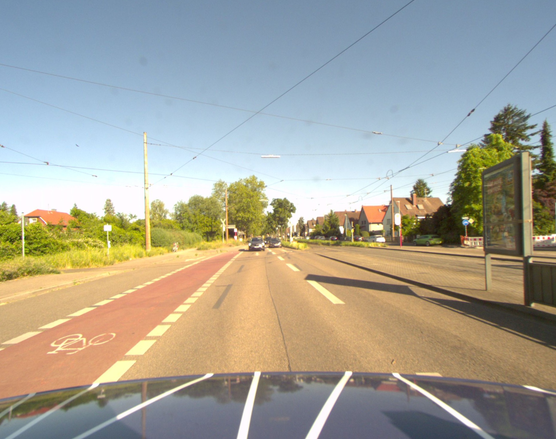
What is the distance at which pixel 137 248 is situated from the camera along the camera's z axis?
21.5 metres

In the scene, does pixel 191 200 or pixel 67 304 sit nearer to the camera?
pixel 67 304

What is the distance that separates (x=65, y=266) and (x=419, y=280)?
1720 centimetres

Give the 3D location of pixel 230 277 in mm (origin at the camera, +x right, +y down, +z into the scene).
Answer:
(-2016, 2404, 10896)

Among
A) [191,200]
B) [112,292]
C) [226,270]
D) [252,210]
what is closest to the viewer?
[112,292]

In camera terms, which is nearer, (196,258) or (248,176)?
(196,258)

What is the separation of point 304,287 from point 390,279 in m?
3.38

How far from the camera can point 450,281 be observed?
871 centimetres

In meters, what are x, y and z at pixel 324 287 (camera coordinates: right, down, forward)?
(1.43, 2.17, 8.60)

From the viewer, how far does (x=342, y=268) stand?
13.2 metres

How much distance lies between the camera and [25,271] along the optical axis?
368 inches

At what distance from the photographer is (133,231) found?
97.8 feet

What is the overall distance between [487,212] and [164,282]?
32.9 ft

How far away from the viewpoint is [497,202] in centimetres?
619

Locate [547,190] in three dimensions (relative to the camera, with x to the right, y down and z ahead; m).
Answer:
(30.31, -3.21, 33.30)

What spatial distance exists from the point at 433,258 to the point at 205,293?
578 inches

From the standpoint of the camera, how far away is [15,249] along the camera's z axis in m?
14.7

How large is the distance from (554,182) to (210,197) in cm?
5147

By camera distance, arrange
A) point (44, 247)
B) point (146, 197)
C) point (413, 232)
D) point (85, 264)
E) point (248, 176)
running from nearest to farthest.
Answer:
point (85, 264) < point (44, 247) < point (146, 197) < point (413, 232) < point (248, 176)

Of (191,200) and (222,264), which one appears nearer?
(222,264)

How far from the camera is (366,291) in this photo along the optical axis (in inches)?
313

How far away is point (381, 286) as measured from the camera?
870 centimetres

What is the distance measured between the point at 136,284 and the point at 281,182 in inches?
469
